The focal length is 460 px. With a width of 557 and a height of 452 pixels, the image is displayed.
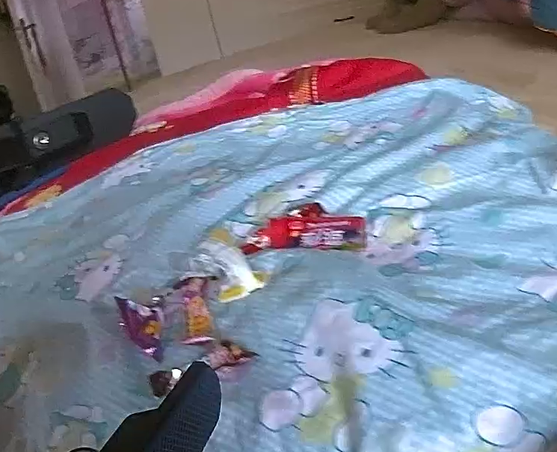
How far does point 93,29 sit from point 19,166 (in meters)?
3.881

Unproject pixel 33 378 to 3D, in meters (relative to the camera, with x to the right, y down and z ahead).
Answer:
(-0.241, 0.136, 0.378)

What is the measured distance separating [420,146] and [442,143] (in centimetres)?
3.0

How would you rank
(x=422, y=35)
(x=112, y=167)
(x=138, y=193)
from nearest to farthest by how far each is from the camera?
(x=138, y=193), (x=112, y=167), (x=422, y=35)

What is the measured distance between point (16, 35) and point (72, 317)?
2.732 meters

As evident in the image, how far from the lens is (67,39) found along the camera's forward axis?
3.316 m

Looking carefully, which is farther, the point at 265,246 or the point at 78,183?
the point at 78,183

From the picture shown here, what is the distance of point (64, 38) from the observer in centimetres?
329.3

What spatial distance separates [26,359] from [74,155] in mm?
366

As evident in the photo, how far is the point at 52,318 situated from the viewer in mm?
459

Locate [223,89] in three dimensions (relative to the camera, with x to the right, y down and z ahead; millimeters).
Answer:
(-137, -315, 1039)

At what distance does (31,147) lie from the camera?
12.0 cm

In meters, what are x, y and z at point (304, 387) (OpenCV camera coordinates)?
(0.015, 0.108, 0.298)

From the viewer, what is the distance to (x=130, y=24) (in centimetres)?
334.1

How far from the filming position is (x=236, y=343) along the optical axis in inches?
13.62

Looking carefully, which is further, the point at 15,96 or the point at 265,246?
the point at 15,96

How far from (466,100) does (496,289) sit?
1.369ft

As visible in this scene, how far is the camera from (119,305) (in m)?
0.367

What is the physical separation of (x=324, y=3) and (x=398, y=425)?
9.365ft

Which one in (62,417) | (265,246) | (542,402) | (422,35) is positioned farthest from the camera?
(422,35)

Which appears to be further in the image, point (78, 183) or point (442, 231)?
point (78, 183)

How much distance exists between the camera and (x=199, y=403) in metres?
0.108

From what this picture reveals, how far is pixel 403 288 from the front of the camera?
1.150 feet
